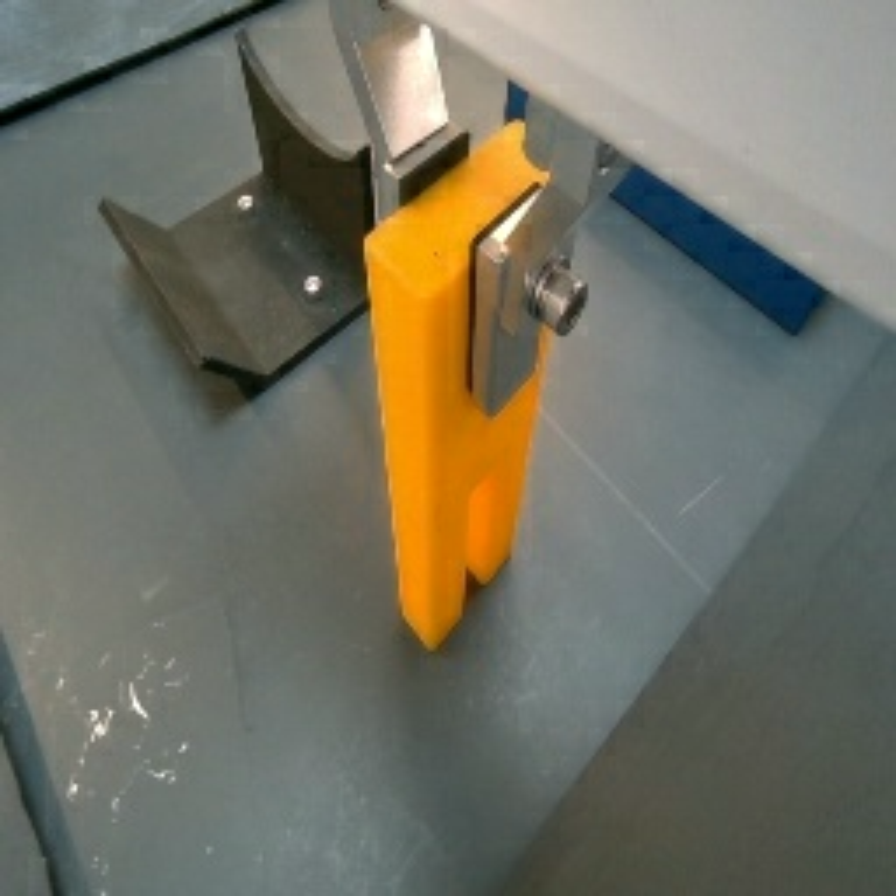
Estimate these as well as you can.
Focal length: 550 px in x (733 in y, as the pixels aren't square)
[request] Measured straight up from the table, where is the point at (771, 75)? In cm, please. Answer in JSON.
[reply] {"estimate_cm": 20}
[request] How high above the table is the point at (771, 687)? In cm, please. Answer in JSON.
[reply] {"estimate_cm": 4}
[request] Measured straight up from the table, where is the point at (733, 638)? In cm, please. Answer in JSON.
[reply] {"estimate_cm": 2}
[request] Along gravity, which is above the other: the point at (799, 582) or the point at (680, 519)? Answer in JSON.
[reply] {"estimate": "point at (799, 582)"}
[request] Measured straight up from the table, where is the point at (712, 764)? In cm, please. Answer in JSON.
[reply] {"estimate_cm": 4}
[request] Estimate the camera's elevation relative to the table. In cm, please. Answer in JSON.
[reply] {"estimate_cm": 23}
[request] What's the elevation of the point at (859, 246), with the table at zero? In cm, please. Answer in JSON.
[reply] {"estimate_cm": 19}
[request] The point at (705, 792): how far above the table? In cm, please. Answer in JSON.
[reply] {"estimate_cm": 4}
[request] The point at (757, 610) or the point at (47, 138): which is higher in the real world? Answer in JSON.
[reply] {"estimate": "point at (757, 610)"}
